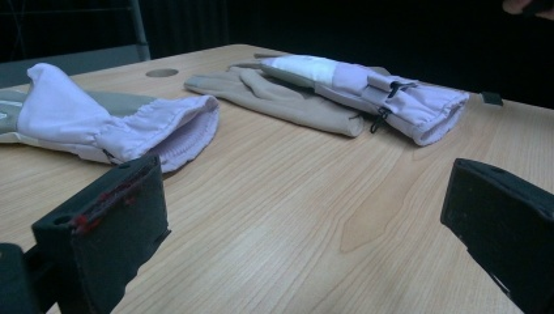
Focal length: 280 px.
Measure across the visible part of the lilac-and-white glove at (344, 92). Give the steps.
True size ~ 22.4 cm
Opposite edges: (265, 72), (455, 122)
Size in the image = sqrt((455 - 265)**2 + (122 - 72)**2) = 196 px
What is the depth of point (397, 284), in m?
0.15
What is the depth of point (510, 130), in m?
0.30
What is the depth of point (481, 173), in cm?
7.4
